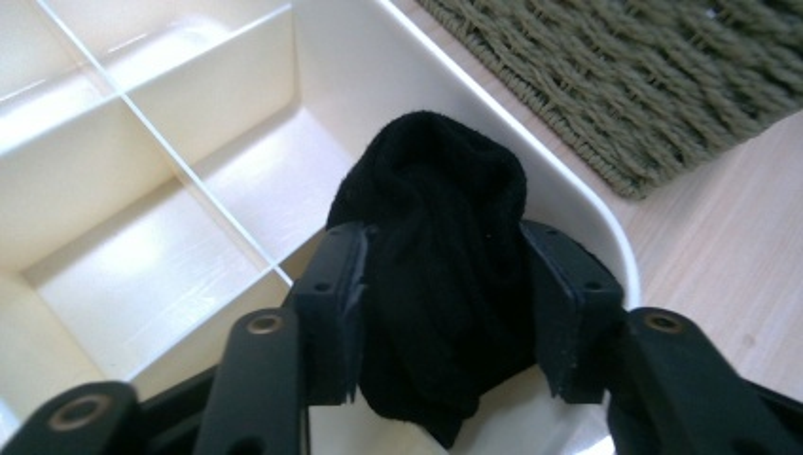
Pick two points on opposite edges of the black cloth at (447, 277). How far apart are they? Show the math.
True size ≈ 3.2 cm
Edge pixels: (367, 282), (526, 274)
Size in the image = √((526 - 367)² + (282 - 274)²) = 159 px
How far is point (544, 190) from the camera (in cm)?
10.0
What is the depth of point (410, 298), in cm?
8.5
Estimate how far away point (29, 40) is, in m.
0.140
